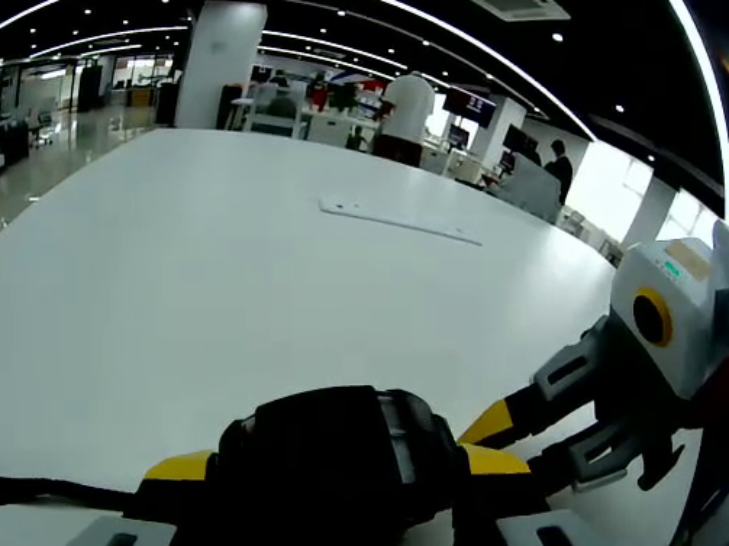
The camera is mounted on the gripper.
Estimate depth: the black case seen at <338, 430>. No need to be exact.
approximately 73 millimetres
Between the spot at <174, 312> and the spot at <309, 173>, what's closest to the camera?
the spot at <174, 312>
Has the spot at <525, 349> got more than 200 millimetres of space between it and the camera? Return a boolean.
true
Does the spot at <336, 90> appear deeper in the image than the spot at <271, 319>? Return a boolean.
true
